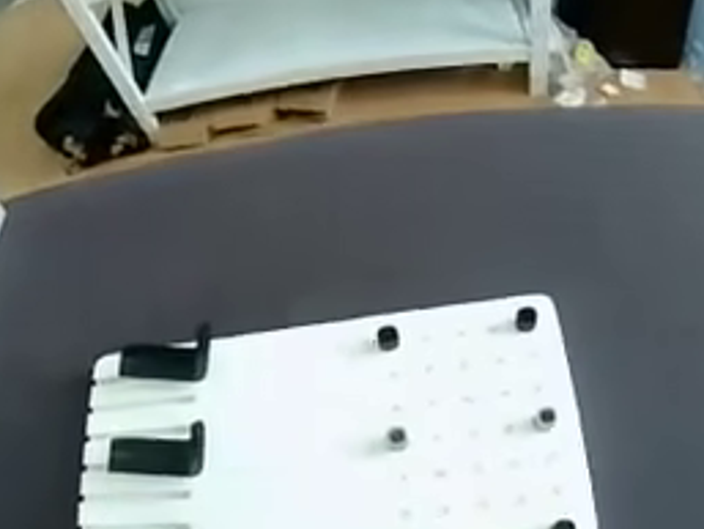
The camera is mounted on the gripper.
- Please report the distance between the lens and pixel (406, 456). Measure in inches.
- From the viewpoint of this photo, pixel (406, 456) is 11.6 in away.
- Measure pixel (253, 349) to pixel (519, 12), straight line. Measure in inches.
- As the crow flies, pixel (253, 349) to pixel (519, 12) is 59.2 in.
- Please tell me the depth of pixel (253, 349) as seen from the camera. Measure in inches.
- Seen from the camera, pixel (253, 349) lies at a depth of 13.8 in.
